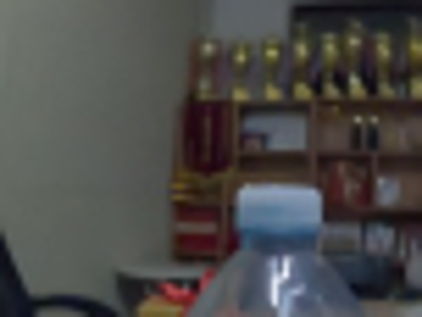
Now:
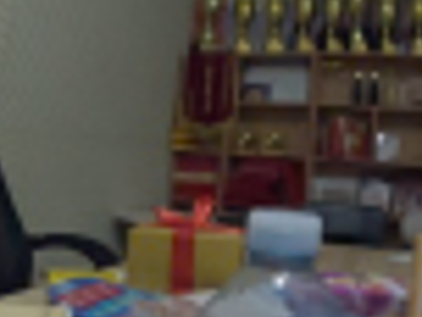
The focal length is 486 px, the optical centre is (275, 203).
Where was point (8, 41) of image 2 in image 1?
[4, 97]
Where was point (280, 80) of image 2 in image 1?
[279, 128]
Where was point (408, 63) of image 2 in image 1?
[406, 106]
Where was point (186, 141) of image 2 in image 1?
[185, 192]
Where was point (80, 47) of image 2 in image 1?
[77, 101]
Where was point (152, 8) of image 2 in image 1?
[148, 59]
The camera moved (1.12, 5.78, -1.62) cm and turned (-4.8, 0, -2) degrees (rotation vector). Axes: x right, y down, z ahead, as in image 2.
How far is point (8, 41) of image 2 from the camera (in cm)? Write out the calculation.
In image 1: (4, 97)
Lens distortion: too large to triangulate
Estimated depth ≈ 188.9 cm
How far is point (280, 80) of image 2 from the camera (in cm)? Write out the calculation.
In image 1: (279, 128)
Lens distortion: small
Corrected for the turn = (279, 128) rotated by (4.8, 0, 2) degrees = (282, 86)
Parallax in y = 86 - 80 = 6 px, too small to triangulate
Estimated depth ≈ 344.5 cm
